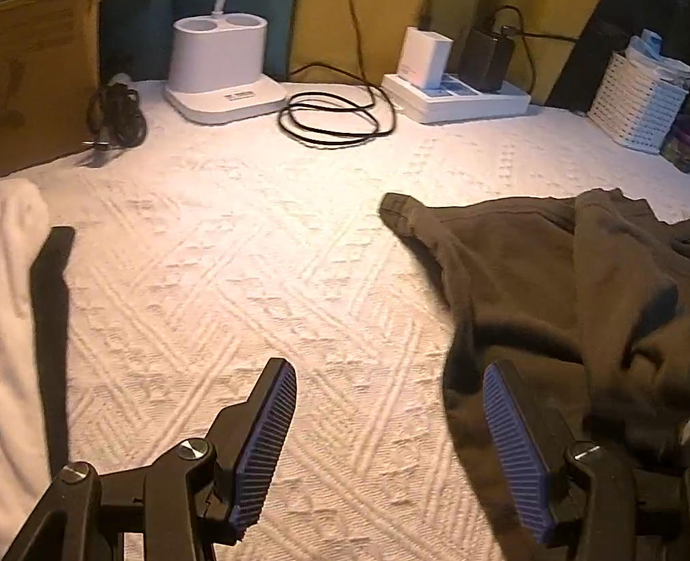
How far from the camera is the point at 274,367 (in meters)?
0.111

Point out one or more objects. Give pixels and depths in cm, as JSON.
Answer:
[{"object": "black strip", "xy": [52, 316], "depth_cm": 17.1}, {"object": "white basket", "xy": [639, 98], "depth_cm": 41.3}, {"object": "dark olive-brown garment", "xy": [584, 281], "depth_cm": 21.8}, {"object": "white textured bedspread", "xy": [284, 275], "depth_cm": 22.4}]

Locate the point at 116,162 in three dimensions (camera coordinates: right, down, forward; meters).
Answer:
(-0.166, -0.082, 0.264)

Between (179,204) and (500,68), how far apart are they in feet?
1.202

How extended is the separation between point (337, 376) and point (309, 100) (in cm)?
29.1

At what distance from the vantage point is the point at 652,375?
159mm

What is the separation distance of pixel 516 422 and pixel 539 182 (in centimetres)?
32.1

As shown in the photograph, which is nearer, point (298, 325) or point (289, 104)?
point (298, 325)

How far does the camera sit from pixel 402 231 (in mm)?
256

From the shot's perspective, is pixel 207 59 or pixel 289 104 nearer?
pixel 207 59

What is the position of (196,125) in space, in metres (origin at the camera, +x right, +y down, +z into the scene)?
(-0.126, -0.126, 0.317)

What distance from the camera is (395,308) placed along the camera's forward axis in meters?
0.221

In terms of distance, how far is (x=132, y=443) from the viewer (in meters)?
0.147

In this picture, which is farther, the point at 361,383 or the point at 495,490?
the point at 361,383

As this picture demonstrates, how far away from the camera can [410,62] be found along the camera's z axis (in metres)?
0.384

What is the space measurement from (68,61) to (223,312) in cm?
20.7

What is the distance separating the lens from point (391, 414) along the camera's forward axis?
178 mm

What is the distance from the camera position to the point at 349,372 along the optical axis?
0.190 metres
